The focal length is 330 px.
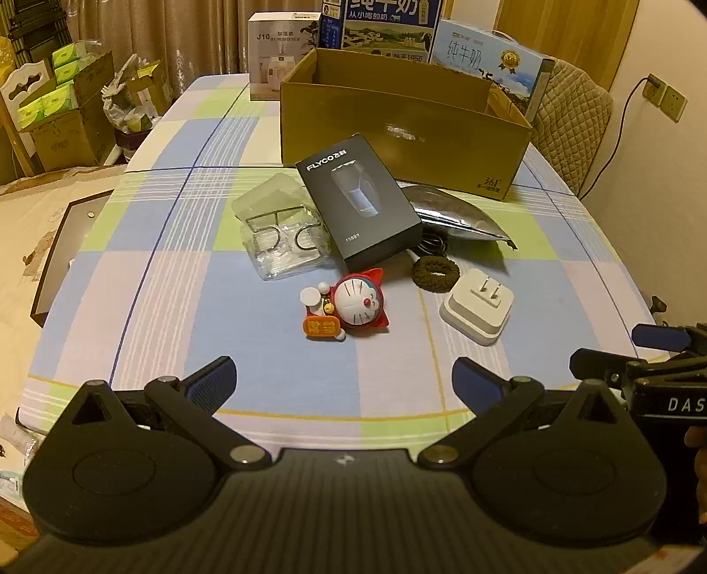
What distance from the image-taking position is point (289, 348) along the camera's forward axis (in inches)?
10.83

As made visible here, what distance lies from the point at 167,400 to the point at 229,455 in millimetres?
31

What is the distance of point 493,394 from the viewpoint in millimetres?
96

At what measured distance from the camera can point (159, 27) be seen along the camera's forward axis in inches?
42.43

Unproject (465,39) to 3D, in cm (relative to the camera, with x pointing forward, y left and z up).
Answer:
(58.1, -28.4, 56.0)

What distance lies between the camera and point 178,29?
1.109 m

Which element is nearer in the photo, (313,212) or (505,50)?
(313,212)

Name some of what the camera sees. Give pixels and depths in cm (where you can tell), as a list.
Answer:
- white plug adapter (478,307): 28.6 cm
- Doraemon figurine (348,307): 26.4 cm
- open cardboard box (398,128): 38.2 cm
- brown hair tie (435,273)
- black FLYCO shaver box (360,198): 29.9 cm
- silver foil pouch (460,212): 33.7 cm

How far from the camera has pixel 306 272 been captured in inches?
12.99

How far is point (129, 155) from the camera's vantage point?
3.260 feet

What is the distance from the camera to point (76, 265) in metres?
0.300

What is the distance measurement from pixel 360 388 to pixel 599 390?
20.4 cm

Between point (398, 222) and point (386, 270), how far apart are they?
0.069 metres

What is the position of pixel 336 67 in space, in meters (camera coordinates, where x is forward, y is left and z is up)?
(0.499, 0.014, 0.376)

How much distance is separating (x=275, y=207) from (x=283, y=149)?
0.126 m

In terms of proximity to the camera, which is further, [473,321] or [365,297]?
[473,321]

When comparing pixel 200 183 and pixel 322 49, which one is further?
pixel 322 49

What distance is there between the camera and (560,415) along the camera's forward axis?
0.066 m
